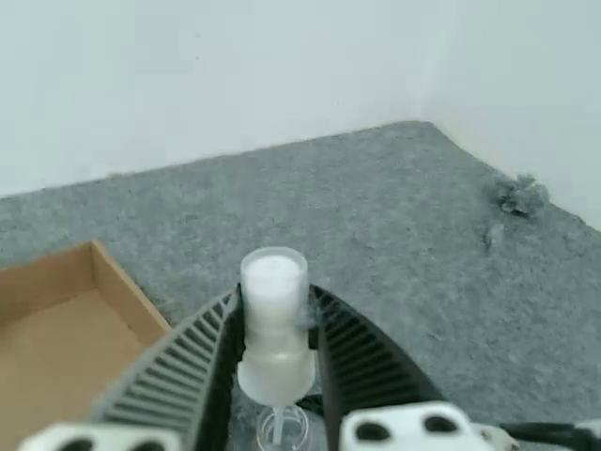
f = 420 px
1. Does pixel <181, 223> or pixel <431, 412> sit farther from the camera?
[1] pixel <431, 412>
[2] pixel <181, 223>
2
2. Work out how far pixel <565, 116> is from pixel <431, 412>.
[1] 2874 mm
[2] 1323 mm
[3] 281 mm
[4] 609 mm
4
3. Is it the case that pixel <388, 353> lies farther from the camera than pixel <532, 393>?
[1] Yes
[2] No
2
4. What's the z-distance of pixel <469, 65> from the camera?
[1] 635 mm
[2] 396 mm
1
